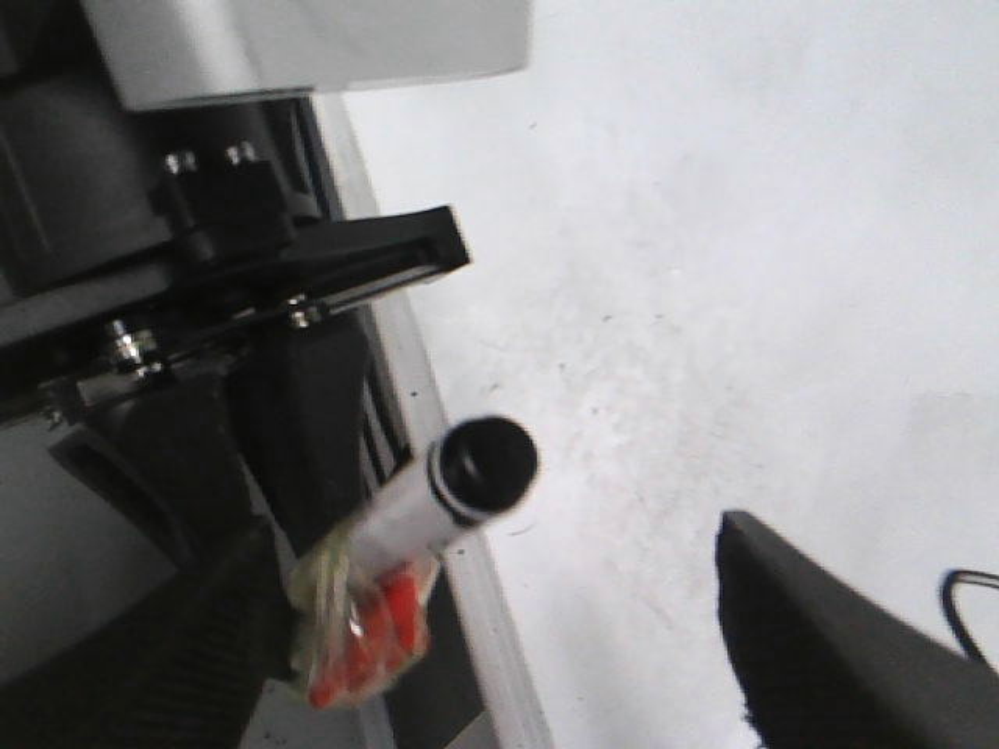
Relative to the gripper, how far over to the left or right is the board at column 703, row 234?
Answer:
Right 8 cm.
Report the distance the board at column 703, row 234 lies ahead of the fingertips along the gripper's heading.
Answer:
20 cm.
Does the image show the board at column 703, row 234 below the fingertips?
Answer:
No.
